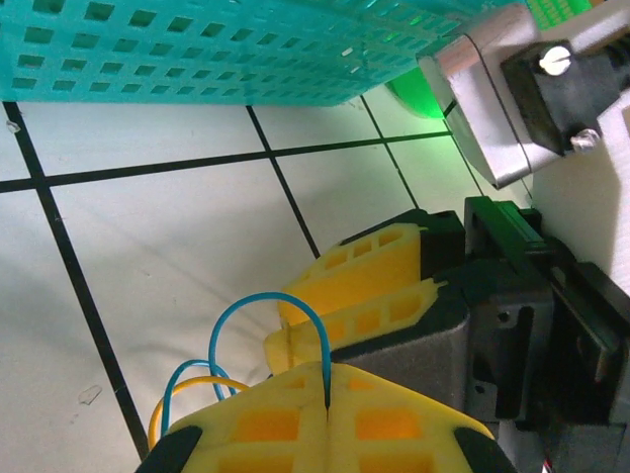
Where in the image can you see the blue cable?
(272, 294)

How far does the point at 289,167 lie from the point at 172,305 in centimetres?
9.4

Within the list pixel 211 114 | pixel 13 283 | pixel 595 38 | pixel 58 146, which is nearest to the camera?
pixel 595 38

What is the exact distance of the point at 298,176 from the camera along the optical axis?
0.206 m

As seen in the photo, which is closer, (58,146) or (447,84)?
(447,84)

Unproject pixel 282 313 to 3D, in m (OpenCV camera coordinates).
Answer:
(-0.013, 0.031, 0.162)

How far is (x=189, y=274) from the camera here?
151mm

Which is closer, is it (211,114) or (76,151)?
(76,151)

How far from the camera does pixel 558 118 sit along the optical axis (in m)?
0.090

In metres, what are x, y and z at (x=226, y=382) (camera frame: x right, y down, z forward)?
(-0.029, 0.047, 0.129)

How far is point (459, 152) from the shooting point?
33.6 cm

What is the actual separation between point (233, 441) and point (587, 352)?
84mm

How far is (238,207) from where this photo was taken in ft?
0.578

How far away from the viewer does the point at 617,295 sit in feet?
0.319

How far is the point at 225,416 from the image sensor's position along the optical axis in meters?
0.068

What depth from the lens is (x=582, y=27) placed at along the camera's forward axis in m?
0.089

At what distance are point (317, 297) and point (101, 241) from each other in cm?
8.0

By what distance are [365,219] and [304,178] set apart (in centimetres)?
4.4

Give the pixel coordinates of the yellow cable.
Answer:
[199, 379]
